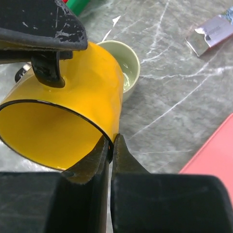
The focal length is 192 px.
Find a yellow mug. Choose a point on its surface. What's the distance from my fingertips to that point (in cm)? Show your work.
Where the fingertips would meet: pixel (112, 139), depth ~ 14.9 cm
Yellow mug: pixel (81, 77), depth ~ 13.0 cm
Ahead = object depth - fingertip depth = 13.0 - 14.9 = -1.9 cm
Right of the fingertips ~ -2.0 cm
Down from the fingertips ~ -4.4 cm
Total distance = sqrt(ahead**2 + right**2 + down**2) = sqrt((-1.9)**2 + (-2.0)**2 + (-4.4)**2) = 5.2 cm
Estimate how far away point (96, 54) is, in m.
0.155
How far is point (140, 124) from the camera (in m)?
0.358
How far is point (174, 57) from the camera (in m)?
0.381
